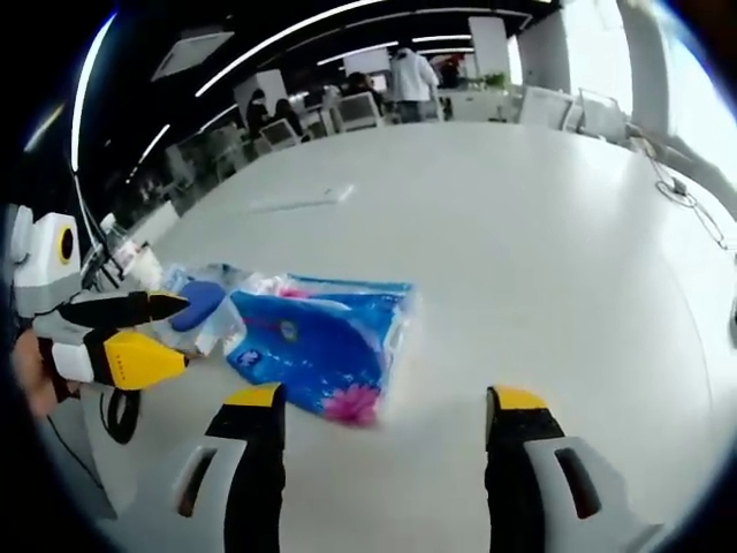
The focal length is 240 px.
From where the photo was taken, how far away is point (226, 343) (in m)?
0.164

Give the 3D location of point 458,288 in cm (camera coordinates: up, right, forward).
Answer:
(-0.6, 5.9, 18.1)

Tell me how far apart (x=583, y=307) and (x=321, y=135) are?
3.820 m

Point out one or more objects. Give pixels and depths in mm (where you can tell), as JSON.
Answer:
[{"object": "clear packet", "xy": [198, 309]}, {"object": "small pale bar", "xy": [302, 202], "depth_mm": 364}]

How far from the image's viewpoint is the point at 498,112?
6.881 feet

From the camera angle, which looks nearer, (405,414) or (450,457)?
(450,457)

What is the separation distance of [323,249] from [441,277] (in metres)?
0.131

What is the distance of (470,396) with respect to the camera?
0.124 meters

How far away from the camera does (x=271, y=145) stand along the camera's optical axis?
8.292 ft

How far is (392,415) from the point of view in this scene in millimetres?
126

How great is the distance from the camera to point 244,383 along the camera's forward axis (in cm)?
15.5

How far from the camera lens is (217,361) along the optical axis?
17.3 centimetres

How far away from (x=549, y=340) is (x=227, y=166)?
16.902 feet

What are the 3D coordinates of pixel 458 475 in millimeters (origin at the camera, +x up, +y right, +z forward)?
(-101, 40, 93)

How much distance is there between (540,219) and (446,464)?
0.822 feet

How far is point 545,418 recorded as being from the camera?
6.0 centimetres

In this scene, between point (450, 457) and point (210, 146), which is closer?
point (450, 457)

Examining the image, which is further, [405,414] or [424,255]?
[424,255]
